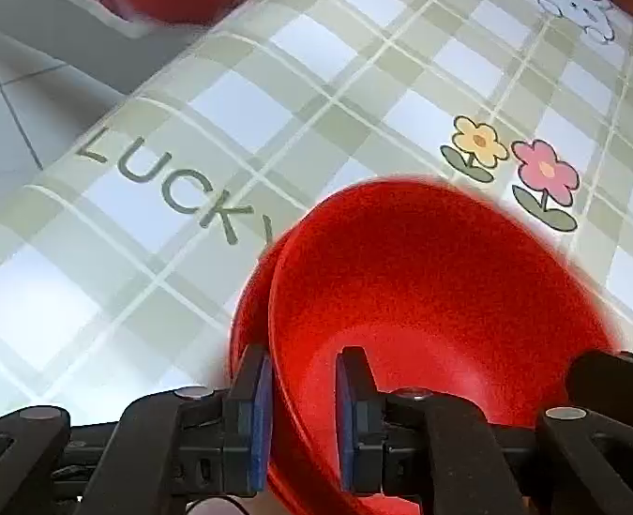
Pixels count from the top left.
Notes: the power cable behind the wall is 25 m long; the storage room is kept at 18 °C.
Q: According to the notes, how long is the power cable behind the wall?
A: 25 m
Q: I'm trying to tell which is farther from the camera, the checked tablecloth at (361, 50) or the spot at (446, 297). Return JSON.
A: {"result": "checked tablecloth at (361, 50)"}
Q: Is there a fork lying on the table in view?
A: No, there is no fork in view.
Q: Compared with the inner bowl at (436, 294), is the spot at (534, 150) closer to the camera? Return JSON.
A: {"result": false}
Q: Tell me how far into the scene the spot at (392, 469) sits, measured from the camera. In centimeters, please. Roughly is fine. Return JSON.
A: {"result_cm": 10}
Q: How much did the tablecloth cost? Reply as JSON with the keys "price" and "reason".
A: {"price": null, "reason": "The photo does not show what the tablecloth cost."}
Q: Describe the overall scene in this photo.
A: A black two-fingered gripper reaches over red bowls that appear to be nested together, with one jaw on each side of a rim. They rest on a green and white checked cloth printed with lettering and cartoon flowers. Part of another red object and a tiled floor show at the upper left.
